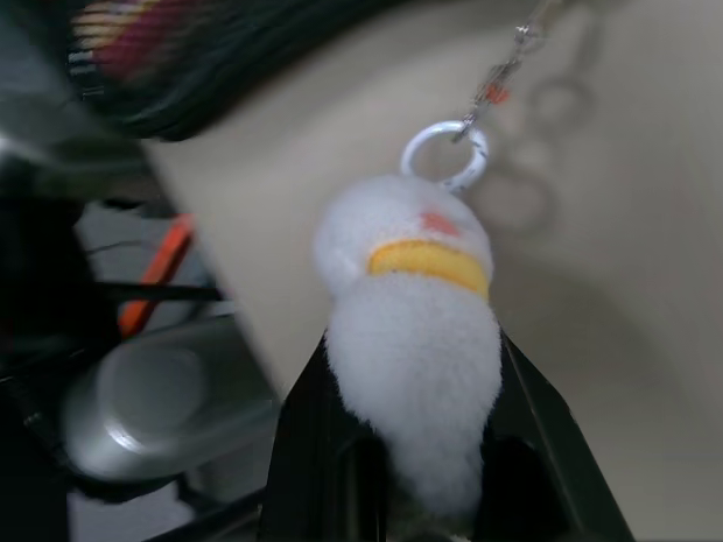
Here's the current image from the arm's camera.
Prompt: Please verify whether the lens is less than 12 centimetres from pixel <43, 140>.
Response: no

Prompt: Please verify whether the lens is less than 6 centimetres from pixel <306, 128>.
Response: no

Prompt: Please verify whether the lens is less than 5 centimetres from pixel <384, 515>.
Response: no

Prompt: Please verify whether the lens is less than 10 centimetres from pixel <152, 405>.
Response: no

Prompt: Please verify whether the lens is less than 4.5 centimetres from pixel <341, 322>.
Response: no

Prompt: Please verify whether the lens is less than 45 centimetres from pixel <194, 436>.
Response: yes

